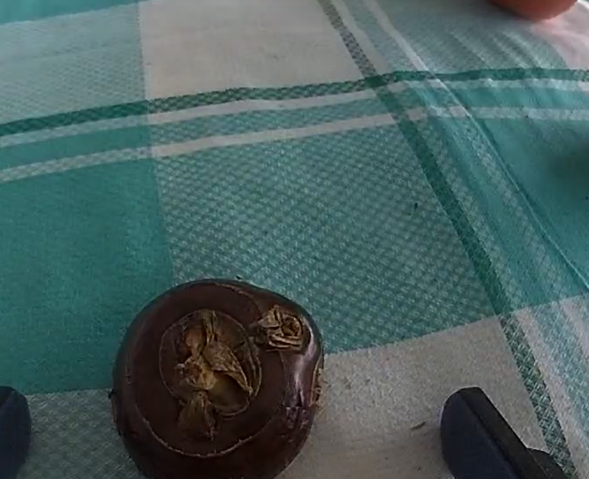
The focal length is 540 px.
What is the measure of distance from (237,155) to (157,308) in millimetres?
69

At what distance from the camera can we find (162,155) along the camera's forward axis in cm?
15.9

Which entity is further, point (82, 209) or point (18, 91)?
point (18, 91)

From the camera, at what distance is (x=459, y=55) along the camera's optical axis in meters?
0.21

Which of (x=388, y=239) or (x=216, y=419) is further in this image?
(x=388, y=239)

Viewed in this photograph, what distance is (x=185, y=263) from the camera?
13.6cm

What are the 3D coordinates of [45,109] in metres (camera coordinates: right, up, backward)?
(-0.085, 0.046, -0.171)

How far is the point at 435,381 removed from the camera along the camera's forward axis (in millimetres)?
122

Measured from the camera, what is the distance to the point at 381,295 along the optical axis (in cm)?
13.5

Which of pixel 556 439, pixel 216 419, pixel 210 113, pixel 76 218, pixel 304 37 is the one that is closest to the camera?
pixel 216 419

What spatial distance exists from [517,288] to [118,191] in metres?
0.12

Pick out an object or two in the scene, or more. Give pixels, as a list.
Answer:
- dark brown water chestnut (219, 400)

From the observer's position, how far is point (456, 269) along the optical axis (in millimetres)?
142

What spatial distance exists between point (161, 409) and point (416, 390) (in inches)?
2.33

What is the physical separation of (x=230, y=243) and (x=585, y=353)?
0.327 ft

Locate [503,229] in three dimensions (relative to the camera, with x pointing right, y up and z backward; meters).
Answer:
(0.062, 0.003, -0.152)

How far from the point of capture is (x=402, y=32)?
21.5 cm

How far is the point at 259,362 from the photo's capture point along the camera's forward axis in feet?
0.32
